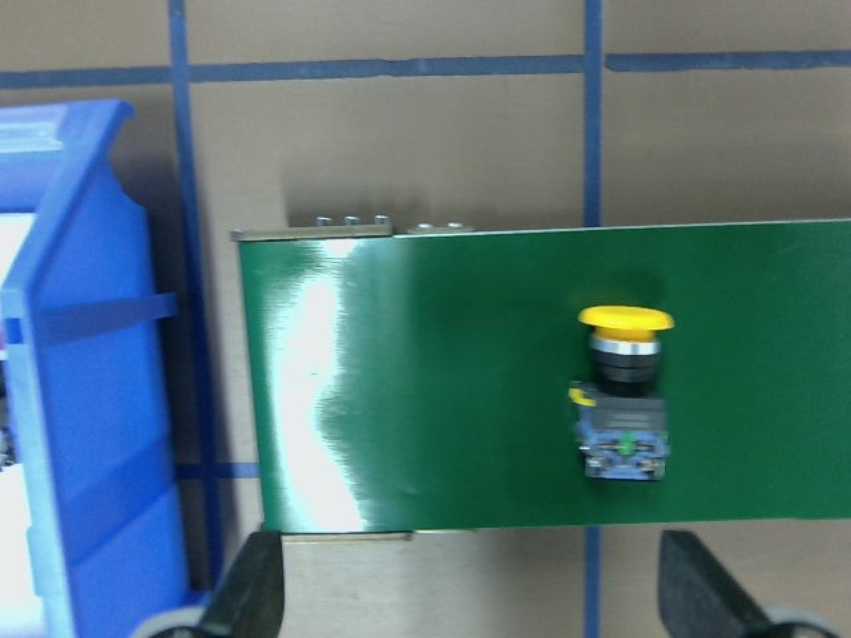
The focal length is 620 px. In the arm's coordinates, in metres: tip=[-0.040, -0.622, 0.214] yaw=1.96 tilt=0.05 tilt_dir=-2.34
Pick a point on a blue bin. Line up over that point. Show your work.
Blue bin: pixel (81, 306)
Spot straight below the gripper: (462, 414)
Gap right in the image ≈ -0.171 m
Gap up in the image ≈ 0.060 m
Image right, in the arm's axes = (cos(yaw), sin(yaw)) = (cos(1.96), sin(1.96)) = (-0.379, 0.925)
Image up, in the arm's axes = (-sin(yaw), cos(yaw)) = (-0.925, -0.379)
Move = gap right · image right + gap up · image up = -0.171 · (-0.379, 0.925) + 0.060 · (-0.925, -0.379) = (0.009, -0.181) m
Target = tip + move = (-0.040, -0.622) + (0.009, -0.181) = (-0.031, -0.803) m
Length of the move = √(0.009² + (-0.181)²) = 0.181 m
Lined up already (within 0.02 m)? 0.181 ≥ 0.02, so no
